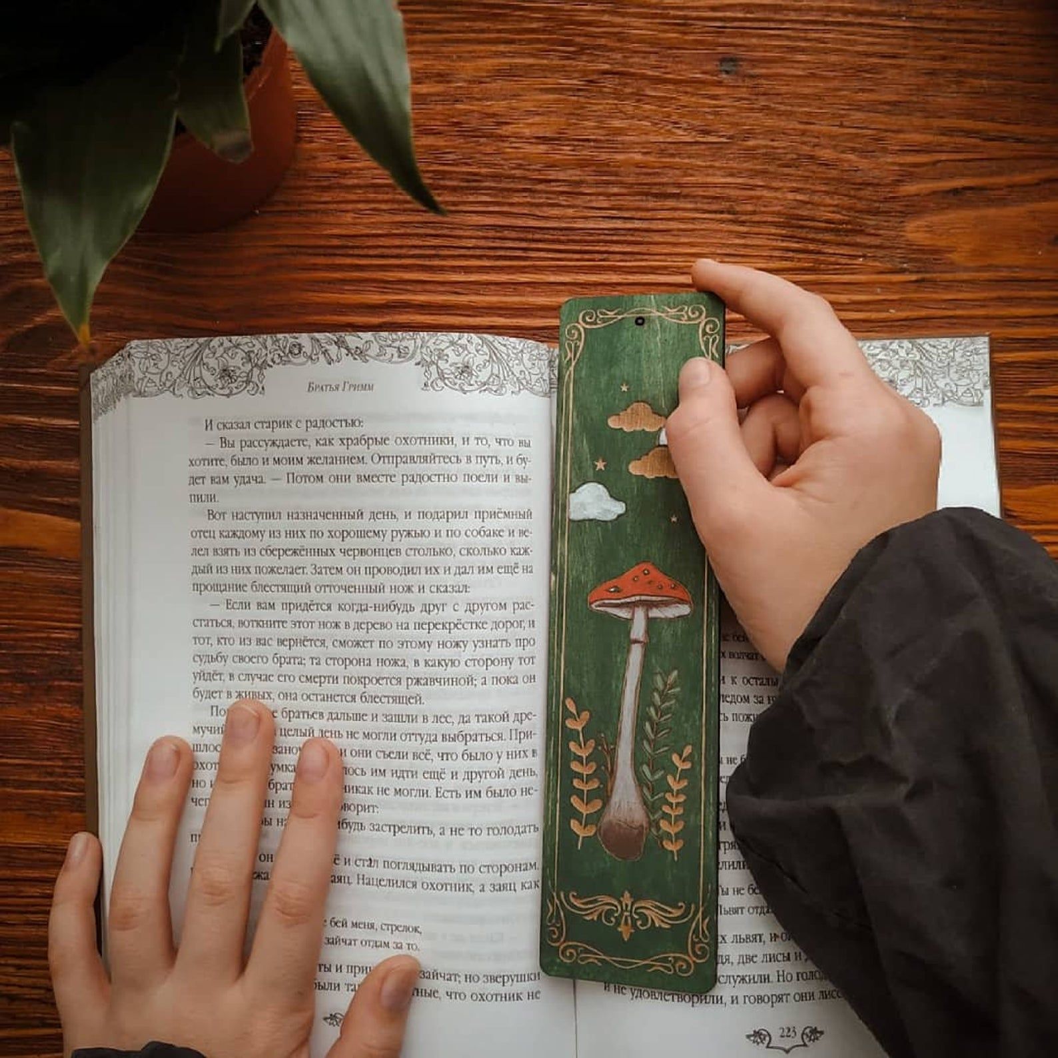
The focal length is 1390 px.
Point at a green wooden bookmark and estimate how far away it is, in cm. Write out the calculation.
Position in the image: (631, 659)
Opposite edges: (625, 300), (631, 982)
Apparent size = sqrt((631 - 625)^2 + (982 - 300)^2) = 682 px
Physical size: about 18.2 cm
Distance from the camera = focal length * physical size / apparent size = 1390 * 18.2 / 682 = 37.1 cm
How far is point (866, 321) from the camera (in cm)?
38.7
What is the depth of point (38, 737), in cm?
38.8
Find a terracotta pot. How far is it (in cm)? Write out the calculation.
Position in the image: (224, 181)
Opposite edges: (174, 230), (290, 79)
Apparent size = sqrt((290 - 174)^2 + (230 - 79)^2) = 190 px
Physical size: about 5.0 cm
Distance from the camera = focal length * physical size / apparent size = 1390 * 5.0 / 190 = 36.6 cm
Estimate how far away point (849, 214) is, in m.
0.390
